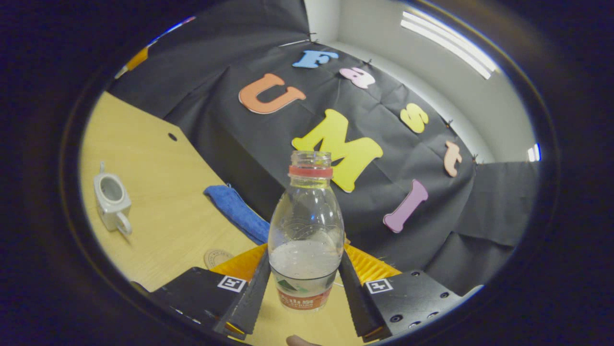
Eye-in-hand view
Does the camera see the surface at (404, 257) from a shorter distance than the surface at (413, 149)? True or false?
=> true
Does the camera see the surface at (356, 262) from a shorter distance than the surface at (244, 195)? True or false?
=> true
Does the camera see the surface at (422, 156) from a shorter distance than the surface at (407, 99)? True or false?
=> true
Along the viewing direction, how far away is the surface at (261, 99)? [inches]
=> 28.5 inches
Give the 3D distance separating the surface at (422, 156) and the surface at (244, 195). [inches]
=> 38.2 inches
